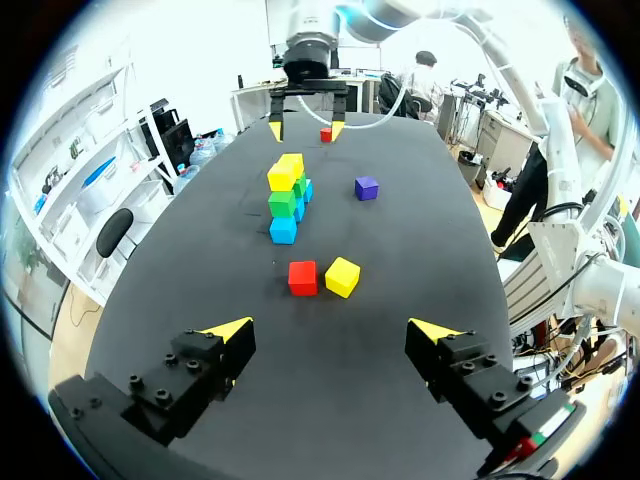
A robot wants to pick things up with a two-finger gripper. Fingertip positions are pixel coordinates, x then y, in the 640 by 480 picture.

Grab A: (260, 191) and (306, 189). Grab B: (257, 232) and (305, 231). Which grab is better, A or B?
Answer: A

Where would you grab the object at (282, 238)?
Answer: [[264, 183], [313, 179]]

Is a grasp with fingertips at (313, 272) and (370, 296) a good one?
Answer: No

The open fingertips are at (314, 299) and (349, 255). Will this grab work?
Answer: No

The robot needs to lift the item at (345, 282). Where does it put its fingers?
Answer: [[324, 272], [361, 291]]

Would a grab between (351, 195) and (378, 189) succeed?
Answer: Yes

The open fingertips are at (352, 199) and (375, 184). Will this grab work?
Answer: Yes

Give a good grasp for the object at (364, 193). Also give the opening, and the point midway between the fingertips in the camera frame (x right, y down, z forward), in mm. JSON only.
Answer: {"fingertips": [[351, 196], [379, 189]], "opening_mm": 58, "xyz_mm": [65, -92, 364]}

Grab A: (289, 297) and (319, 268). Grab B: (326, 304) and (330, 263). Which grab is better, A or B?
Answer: A

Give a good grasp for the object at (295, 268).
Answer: [[299, 312], [310, 256]]

